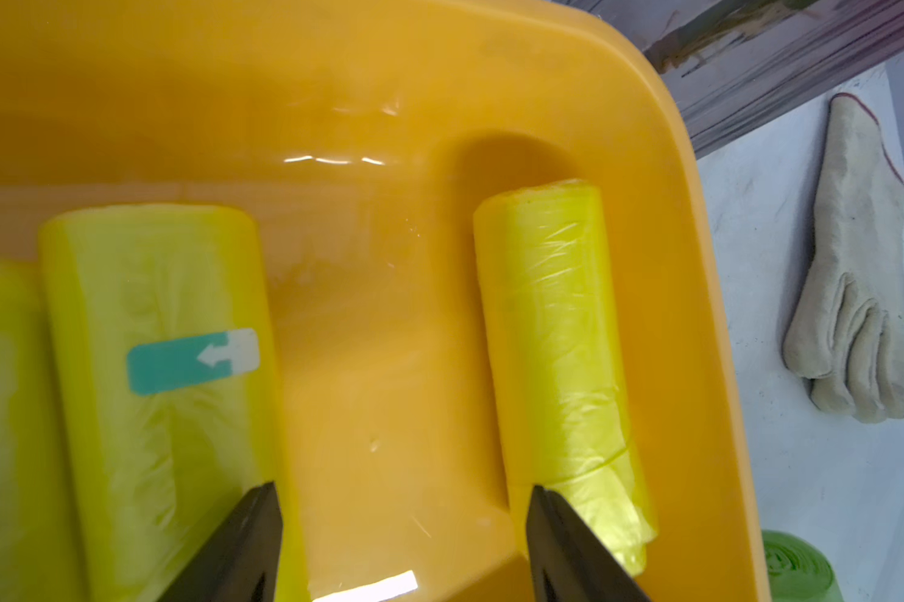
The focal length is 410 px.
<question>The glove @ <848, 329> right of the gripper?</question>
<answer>yes</answer>
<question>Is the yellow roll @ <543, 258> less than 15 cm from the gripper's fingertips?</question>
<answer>yes</answer>
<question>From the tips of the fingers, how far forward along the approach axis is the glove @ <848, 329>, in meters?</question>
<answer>Looks like 0.186 m.</answer>
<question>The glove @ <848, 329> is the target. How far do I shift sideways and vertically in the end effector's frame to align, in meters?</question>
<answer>It's 0.308 m right and 0.073 m down.</answer>
